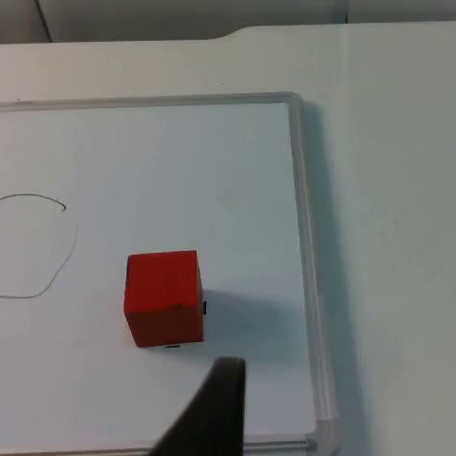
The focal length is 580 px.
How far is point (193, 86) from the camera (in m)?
0.651
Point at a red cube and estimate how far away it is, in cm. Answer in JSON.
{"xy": [164, 298], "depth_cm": 38.5}
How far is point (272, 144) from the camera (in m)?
0.572
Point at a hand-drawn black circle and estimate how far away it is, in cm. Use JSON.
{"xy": [17, 248], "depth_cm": 48.9}
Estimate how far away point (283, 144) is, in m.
0.571
